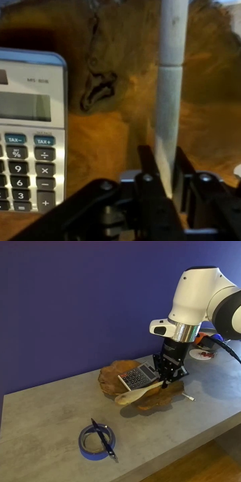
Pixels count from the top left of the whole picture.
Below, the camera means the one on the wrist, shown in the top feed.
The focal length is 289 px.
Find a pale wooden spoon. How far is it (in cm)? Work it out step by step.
Position in the image: (173, 70)
Edges: (157, 92), (180, 94)
Apparent size = √((180 − 157)² + (94 − 92)²) = 23 px
Real size ≈ 1.1 cm
Distance from the camera = focal length × real size / apparent size = 289 × 1.1 / 23 = 13.8 cm
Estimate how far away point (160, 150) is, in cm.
15.1
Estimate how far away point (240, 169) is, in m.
0.235
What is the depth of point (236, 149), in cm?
19.0
